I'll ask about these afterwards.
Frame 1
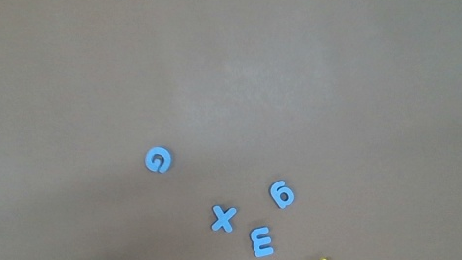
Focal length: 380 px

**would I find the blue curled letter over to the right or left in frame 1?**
left

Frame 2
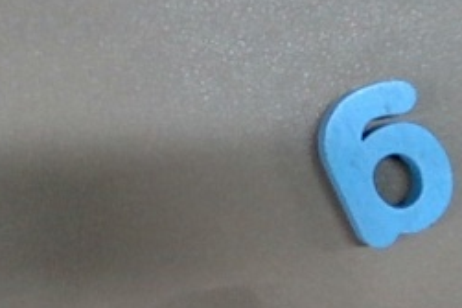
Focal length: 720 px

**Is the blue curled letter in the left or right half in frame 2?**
right

